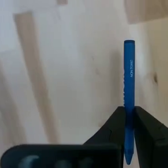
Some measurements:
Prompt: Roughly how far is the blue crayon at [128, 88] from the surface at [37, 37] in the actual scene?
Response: roughly 77 mm

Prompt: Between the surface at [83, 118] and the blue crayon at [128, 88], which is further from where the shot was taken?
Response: the surface at [83, 118]

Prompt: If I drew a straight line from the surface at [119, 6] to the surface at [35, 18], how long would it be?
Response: roughly 63 mm

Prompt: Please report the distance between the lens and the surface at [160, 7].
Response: roughly 109 mm

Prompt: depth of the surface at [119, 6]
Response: roughly 112 mm

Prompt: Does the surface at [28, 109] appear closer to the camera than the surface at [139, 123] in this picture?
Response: no

